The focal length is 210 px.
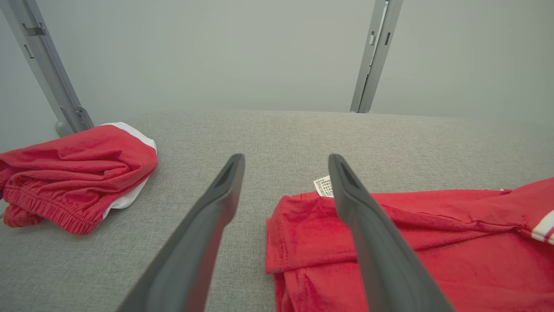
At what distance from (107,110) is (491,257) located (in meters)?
1.016

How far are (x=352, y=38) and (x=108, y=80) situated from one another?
31.31 inches

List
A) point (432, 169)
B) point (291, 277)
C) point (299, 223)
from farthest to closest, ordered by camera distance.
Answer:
point (432, 169), point (299, 223), point (291, 277)

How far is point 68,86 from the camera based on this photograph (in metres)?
0.688

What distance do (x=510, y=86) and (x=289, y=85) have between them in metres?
0.779

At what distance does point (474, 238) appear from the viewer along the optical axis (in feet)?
0.646

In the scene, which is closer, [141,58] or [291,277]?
[291,277]

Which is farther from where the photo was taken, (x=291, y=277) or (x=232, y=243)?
(x=232, y=243)

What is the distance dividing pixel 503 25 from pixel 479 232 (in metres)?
0.781

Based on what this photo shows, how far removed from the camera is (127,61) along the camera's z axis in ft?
2.148

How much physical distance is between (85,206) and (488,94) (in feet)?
3.614

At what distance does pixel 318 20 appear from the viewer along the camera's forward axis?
23.70 inches

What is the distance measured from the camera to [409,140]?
1.146ft

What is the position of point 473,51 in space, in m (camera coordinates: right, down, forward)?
(0.626, -0.310, 0.641)

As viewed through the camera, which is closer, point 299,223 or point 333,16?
point 299,223

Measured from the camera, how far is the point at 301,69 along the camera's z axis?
678mm

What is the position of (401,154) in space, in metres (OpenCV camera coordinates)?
(0.186, 0.007, 0.312)

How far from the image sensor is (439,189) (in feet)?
0.835

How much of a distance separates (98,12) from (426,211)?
0.876 m

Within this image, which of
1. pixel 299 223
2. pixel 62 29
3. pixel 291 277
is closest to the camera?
pixel 291 277

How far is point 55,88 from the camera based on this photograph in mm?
670

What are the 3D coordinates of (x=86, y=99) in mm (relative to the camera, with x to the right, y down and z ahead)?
(-671, -175, 723)

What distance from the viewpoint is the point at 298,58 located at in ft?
2.164
